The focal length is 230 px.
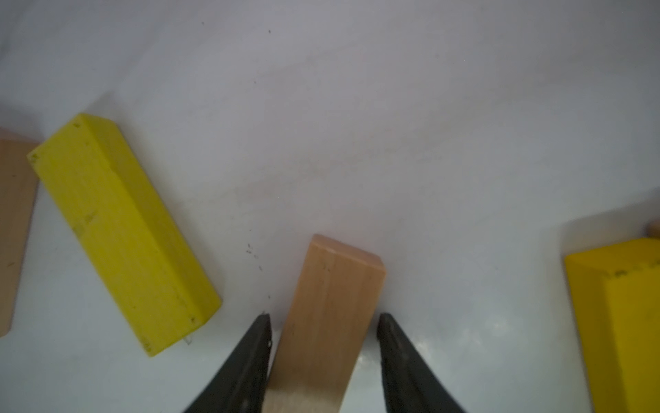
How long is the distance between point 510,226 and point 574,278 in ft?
0.09

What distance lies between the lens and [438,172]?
0.09m

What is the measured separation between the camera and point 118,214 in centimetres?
8.4

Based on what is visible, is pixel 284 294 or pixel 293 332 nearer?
pixel 293 332

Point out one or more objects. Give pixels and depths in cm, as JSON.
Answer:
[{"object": "straddled beige block", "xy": [332, 286], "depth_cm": 7.6}]

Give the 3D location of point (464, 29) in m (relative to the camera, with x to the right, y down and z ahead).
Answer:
(0.051, -0.057, 0.083)

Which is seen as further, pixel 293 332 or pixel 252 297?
pixel 252 297

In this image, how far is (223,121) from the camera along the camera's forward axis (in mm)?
92

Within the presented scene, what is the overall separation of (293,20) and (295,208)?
0.220 feet

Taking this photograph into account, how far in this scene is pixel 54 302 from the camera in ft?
0.34

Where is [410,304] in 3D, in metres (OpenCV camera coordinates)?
(0.036, 0.040, 0.093)

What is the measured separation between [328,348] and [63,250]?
0.12 meters

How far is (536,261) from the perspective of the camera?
0.286 feet

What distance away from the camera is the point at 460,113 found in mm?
85

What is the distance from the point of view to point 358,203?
0.09 meters

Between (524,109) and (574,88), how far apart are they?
0.70 inches

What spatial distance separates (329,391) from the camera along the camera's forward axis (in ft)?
0.26
